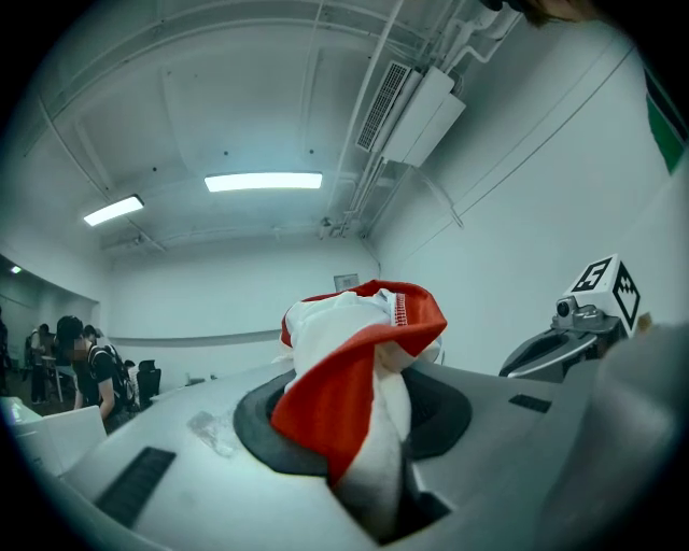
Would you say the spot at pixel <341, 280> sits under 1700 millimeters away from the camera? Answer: No.
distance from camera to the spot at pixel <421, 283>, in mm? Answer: 2105 millimeters.
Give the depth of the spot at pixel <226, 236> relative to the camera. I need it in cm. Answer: 241.0 centimeters.
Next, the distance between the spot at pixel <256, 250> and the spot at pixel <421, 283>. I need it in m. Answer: 2.681 meters.
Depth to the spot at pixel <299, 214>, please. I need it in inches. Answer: 100.9 inches.
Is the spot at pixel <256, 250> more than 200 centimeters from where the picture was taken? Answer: Yes.
